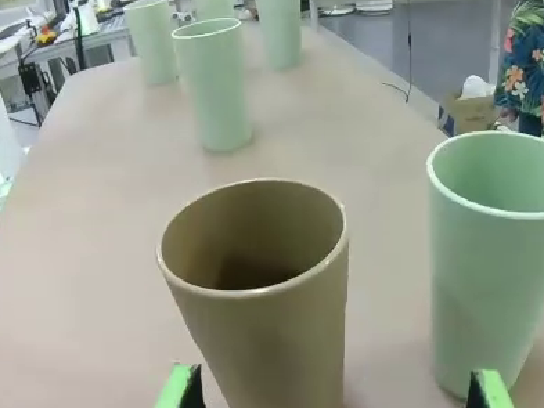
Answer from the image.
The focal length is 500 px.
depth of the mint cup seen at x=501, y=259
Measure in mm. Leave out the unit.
220
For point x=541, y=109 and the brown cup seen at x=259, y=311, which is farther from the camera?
point x=541, y=109
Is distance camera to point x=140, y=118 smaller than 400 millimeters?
no
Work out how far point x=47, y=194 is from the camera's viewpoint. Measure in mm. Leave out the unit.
638
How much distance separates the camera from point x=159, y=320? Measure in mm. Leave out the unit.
413
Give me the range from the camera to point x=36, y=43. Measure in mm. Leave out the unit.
2356
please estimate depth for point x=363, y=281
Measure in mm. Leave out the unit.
419
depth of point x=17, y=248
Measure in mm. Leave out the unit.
538
